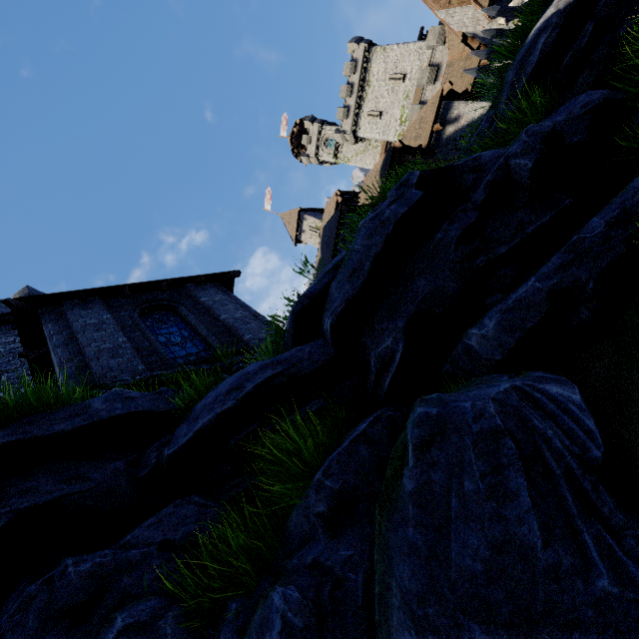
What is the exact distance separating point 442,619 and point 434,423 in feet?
3.60

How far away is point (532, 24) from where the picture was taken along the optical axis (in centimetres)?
722

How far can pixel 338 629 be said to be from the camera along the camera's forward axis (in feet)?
8.36

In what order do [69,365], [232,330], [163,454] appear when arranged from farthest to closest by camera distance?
[232,330]
[69,365]
[163,454]

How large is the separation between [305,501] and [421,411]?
71.6 inches

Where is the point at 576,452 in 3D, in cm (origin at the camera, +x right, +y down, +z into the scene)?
(162, 84, 201)

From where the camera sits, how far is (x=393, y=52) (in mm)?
38188

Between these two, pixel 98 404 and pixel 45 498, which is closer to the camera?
pixel 45 498

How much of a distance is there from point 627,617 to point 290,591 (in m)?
2.19

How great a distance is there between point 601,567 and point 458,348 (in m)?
2.90

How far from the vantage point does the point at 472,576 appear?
1791 millimetres

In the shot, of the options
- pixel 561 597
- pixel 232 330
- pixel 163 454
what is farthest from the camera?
pixel 232 330

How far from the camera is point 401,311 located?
14.7ft

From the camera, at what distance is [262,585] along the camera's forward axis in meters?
3.23

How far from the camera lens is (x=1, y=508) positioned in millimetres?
3697

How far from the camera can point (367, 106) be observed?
1661 inches

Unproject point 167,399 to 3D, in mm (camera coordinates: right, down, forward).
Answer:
(-2563, 1353, 5379)

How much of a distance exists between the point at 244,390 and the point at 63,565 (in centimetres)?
266

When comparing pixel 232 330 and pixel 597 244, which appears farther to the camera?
pixel 232 330

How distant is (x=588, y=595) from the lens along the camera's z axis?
5.06ft

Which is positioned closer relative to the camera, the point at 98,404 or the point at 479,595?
the point at 479,595

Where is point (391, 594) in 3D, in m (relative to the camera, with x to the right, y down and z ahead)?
(0.48, 1.83, 2.12)

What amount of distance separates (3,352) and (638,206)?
76.8 feet
